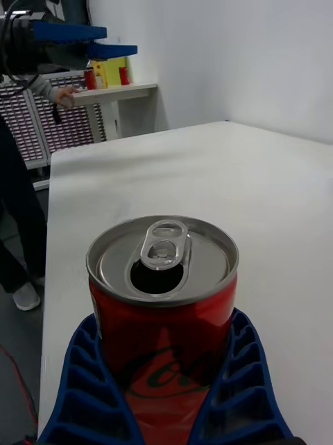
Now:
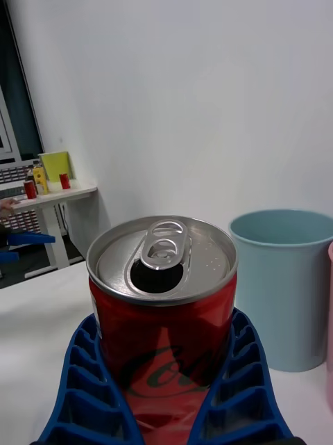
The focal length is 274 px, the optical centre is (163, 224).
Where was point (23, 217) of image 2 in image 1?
[77, 130]
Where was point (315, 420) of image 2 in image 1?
out of view
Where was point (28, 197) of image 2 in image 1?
[88, 88]
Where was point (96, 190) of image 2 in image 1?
[156, 86]
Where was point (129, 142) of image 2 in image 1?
[204, 6]
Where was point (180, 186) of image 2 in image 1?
[266, 44]
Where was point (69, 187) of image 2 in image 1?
[127, 83]
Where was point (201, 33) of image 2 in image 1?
out of view
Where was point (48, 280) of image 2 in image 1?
[113, 143]
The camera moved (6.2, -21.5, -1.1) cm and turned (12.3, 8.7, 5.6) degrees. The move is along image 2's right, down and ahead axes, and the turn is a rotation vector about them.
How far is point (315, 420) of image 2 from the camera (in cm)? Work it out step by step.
In image 1: out of view, so can't triangulate
Depth ≈ 35.3 cm
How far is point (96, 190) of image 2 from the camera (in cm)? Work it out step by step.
In image 1: (156, 86)
Lens distortion: small
Corrected for the turn = (156, 86) rotated by (-12.3, -8.7, -5.6) degrees = (106, 155)
Shift in y = 155 − 190 = -35 px
Pixels from centre = 155 − 224 = -69 px
Depth = (focal length × move down − pixels from centre × move ahead) ÷ shift = (274 × (-21.5) − (-69) × (-1.1)) ÷ (-35) = (-5891 − 75.9) ÷ (-35) = -5966.9 ÷ (-35) = 170.5 cm
